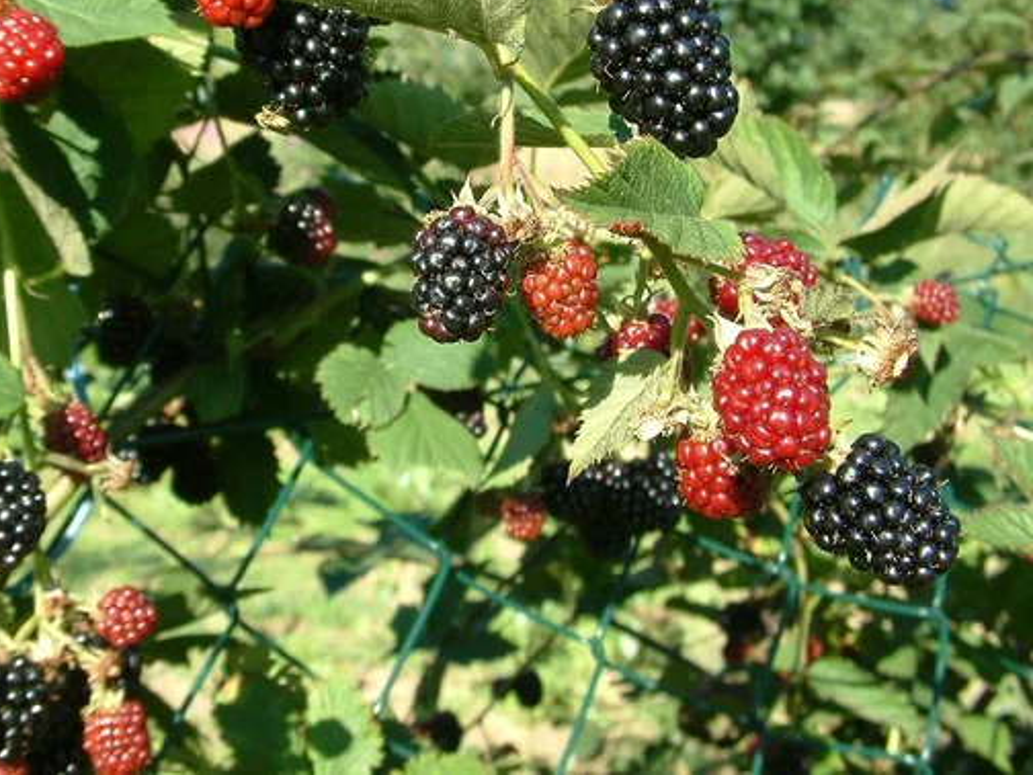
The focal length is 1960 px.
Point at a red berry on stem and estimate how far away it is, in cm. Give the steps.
Position in the image: (773, 400)
Edge pixels: (755, 331), (794, 470)
Size in pixels = √((794 − 755)² + (470 − 331)²) = 144 px
Actual size ≈ 2.0 cm
Distance from the camera = focal length × actual size ÷ size in pixels = 1960 × 2.0 ÷ 144 = 27.2 cm
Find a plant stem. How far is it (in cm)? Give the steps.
Position in the image: (556, 119)
Edge pixels: (511, 64), (603, 175)
Size in pixels = √((603 − 511)² + (175 − 64)²) = 144 px
Actual size ≈ 2.0 cm
Distance from the camera = focal length × actual size ÷ size in pixels = 1960 × 2.0 ÷ 144 = 27.2 cm
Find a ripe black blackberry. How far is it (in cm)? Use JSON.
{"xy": [665, 62], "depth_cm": 27.2}
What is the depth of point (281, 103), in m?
0.317
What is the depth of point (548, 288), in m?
0.283
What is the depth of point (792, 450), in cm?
26.9
